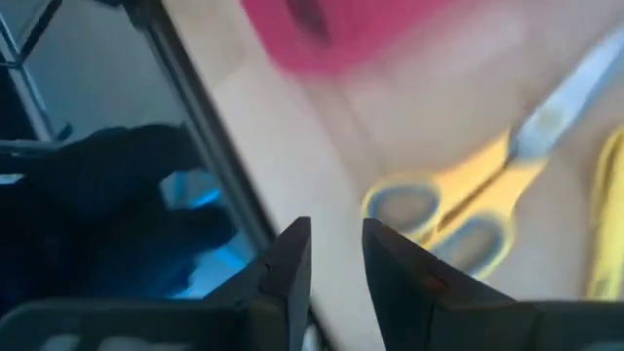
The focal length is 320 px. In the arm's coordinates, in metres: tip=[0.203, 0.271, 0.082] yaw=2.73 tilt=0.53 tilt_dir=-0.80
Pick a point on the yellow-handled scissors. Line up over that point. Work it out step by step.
Yellow-handled scissors: at (444, 211)
Where the gripper would land: (398, 188)
Gap right in the picture ≈ 0.026 m
Gap up in the picture ≈ -0.008 m
Picture right, in the arm's axes = (cos(yaw), sin(yaw)) = (cos(2.73), sin(2.73)) = (-0.916, 0.400)
Picture up, in the arm's axes = (-sin(yaw), cos(yaw)) = (-0.400, -0.916)
Move = gap right × picture right + gap up × picture up = 0.026 × (-0.916, 0.400) + (-0.008) × (-0.400, -0.916) = (-0.021, 0.018) m
Target = tip + move = (0.203, 0.271) + (-0.021, 0.018) = (0.182, 0.289) m
Distance to move = √((-0.021)² + 0.018²) = 0.028 m
Already lined up (within 0.02 m)? 0.028 ≥ 0.02, so no
